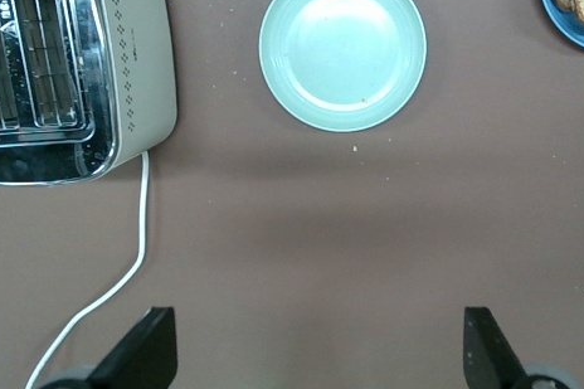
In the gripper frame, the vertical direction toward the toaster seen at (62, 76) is up.
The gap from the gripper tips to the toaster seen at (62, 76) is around 0.414 metres.
